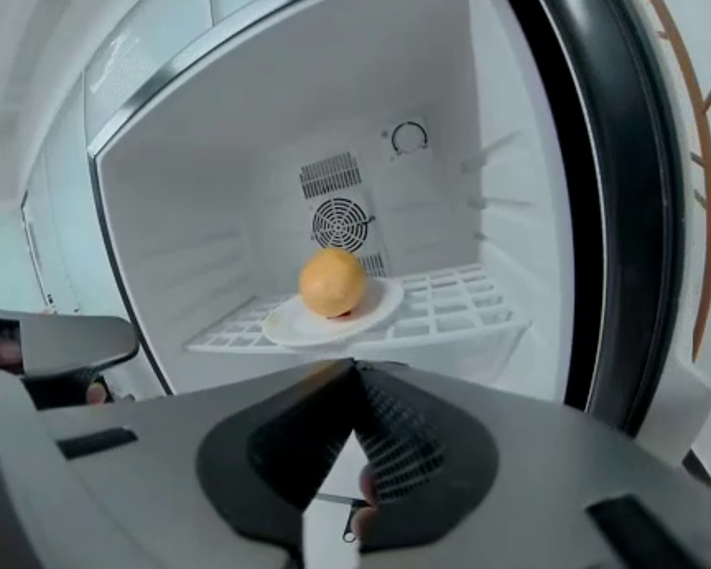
[request] Q: distance between the bun near x=333, y=282 and the spot at x=530, y=194?
[reply] 165 mm
[request] Q: distance between the spot at x=229, y=97 and the spot at x=326, y=41?
[reply] 94 mm
[request] Q: distance between the spot at x=227, y=35 and the spot at x=377, y=298?
[reply] 254 mm
[request] Q: distance between the spot at x=155, y=354 and the spot at x=435, y=331?
[reply] 285 mm
[request] In this picture, how far from the camera is the bun near x=333, y=282?
[reply] 221 mm
[request] Distance of the spot at x=435, y=331 from camera < 450 mm? Yes or no?
[reply] yes
[request] The spot at x=227, y=35 and the spot at x=155, y=354: which of them is farther from the lens?
[reply] the spot at x=155, y=354
[request] Please compare the spot at x=377, y=298 and the spot at x=326, y=41 and say which is nearer to the camera.
[reply] the spot at x=326, y=41
